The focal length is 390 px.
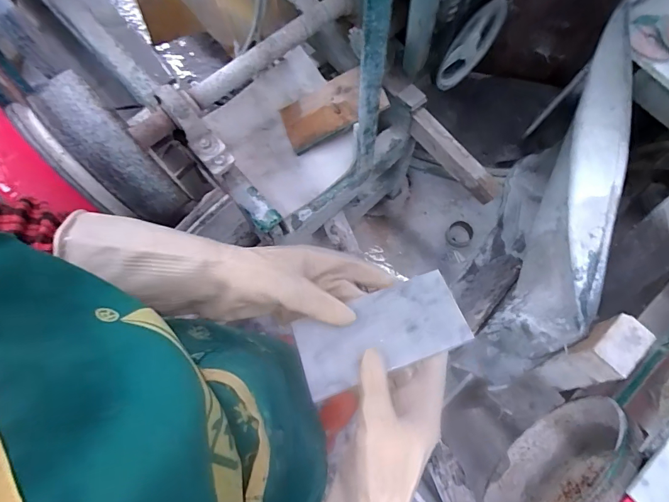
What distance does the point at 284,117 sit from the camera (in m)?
0.953

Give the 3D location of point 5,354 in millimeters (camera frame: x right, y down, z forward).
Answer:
(-152, 48, 201)

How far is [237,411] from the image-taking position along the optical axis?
34.1 cm

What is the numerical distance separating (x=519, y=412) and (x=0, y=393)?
125.0cm

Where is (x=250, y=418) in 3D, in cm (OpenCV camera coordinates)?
(-6.9, 14.1, 34.3)

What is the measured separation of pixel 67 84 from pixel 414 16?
23.31 inches

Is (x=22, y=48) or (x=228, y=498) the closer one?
(x=228, y=498)

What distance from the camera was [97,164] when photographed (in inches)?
23.92

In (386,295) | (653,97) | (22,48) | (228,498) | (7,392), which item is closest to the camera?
(7,392)

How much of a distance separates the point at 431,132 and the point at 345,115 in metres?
0.201

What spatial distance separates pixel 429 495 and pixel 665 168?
1.201 meters

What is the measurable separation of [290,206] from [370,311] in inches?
23.14

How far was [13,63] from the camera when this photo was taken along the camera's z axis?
3.122ft

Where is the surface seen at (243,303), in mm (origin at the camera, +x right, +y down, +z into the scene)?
(-78, 46, 355)

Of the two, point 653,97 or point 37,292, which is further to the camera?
point 653,97

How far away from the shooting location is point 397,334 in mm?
353

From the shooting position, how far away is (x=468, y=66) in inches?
35.53

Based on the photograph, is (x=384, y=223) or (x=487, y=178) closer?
(x=487, y=178)

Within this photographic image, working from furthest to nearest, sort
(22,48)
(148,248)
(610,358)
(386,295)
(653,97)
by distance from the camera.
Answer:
(22,48) > (653,97) > (610,358) > (386,295) > (148,248)

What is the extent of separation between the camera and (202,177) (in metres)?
1.029

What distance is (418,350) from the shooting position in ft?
1.126

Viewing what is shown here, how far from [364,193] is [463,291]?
457 mm

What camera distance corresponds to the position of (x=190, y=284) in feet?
1.125
